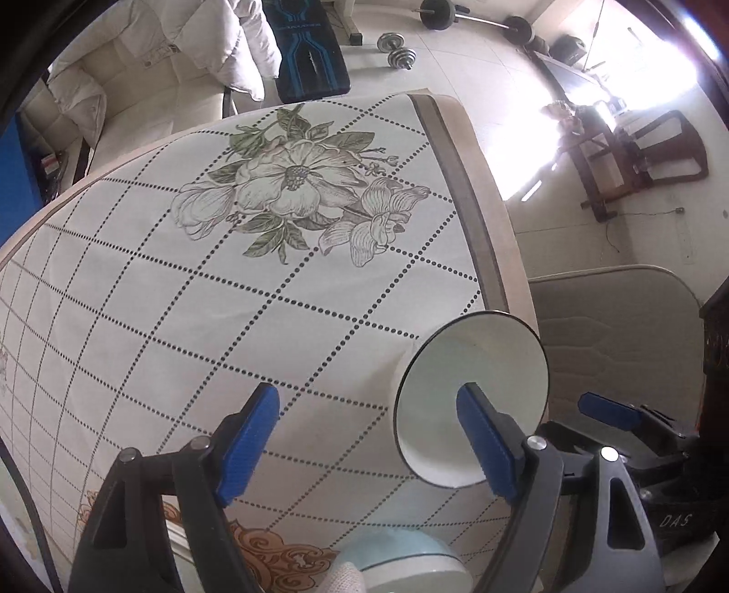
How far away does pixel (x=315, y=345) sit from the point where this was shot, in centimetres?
17.5 cm.
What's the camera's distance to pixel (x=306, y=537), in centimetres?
17.1 cm.
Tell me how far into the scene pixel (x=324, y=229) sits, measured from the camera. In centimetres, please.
17.7 cm.
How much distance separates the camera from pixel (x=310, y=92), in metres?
0.753 m.
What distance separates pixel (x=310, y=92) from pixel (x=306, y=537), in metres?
1.131 m.
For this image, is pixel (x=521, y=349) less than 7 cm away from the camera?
No.
